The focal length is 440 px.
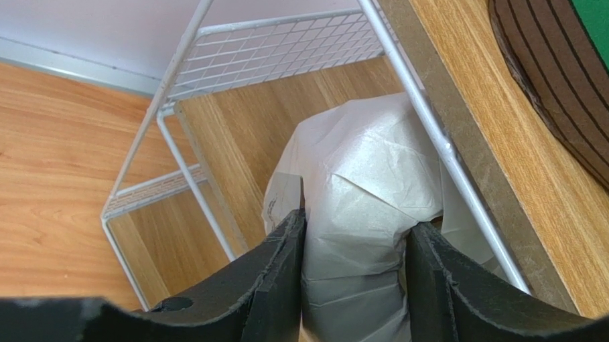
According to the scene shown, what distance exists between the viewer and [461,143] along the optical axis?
0.10 meters

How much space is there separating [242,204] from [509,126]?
168 mm

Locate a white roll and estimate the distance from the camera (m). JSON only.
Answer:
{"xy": [368, 183], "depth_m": 0.125}

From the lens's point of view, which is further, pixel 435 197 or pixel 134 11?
pixel 134 11

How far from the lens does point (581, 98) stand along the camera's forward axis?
10.3 centimetres

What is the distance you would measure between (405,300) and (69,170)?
41.1 cm

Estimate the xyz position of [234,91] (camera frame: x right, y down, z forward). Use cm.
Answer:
(-4.2, -4.8, 27.1)

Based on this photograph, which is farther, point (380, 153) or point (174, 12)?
point (174, 12)

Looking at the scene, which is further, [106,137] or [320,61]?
[106,137]

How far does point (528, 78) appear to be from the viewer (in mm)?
113

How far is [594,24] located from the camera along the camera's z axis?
9.5 centimetres

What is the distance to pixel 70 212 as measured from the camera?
438 mm

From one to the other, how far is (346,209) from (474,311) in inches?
2.44

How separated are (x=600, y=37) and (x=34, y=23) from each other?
0.51 metres

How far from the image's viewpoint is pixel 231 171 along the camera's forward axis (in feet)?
0.82

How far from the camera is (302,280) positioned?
0.426ft

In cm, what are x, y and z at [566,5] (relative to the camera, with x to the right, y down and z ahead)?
(6.5, -4.1, 10.0)

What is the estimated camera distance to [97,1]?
430 millimetres
